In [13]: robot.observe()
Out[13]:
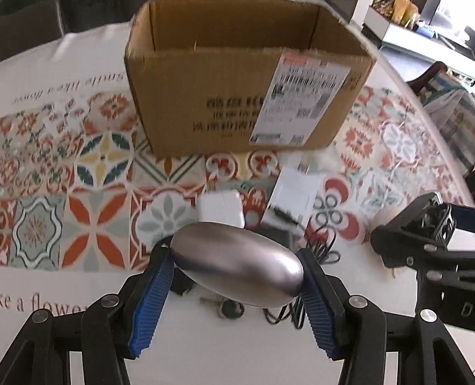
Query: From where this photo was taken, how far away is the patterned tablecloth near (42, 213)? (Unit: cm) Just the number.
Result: 25.6
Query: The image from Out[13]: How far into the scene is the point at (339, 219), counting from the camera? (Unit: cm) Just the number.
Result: 28.7
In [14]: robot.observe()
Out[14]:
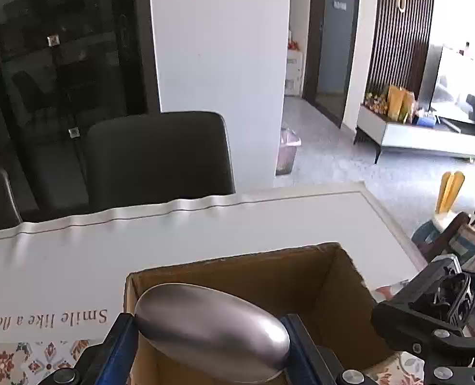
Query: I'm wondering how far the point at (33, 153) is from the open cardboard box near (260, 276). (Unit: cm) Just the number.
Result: 155.1
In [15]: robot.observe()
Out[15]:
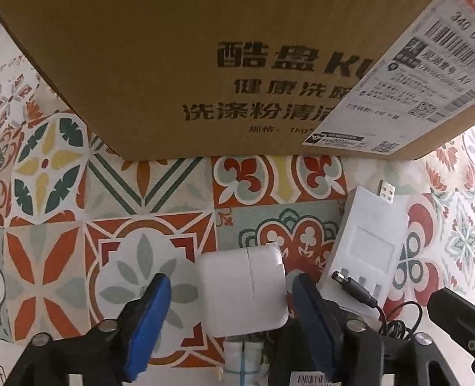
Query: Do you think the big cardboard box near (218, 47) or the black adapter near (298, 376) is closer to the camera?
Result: big cardboard box
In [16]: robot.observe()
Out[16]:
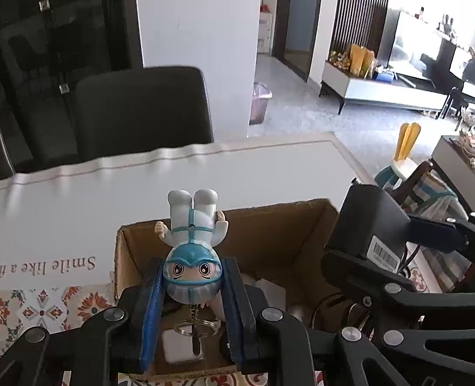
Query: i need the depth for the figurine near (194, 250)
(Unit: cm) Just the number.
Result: 10.4
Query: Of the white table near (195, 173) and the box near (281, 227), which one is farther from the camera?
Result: white table
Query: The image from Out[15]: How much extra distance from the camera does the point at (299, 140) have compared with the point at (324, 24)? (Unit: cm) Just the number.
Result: 8.0
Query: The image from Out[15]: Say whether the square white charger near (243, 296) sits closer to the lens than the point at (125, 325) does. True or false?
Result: False.
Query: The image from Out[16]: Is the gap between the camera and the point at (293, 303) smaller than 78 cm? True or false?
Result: True.
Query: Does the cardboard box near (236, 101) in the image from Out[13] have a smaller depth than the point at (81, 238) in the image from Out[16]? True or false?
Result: True.
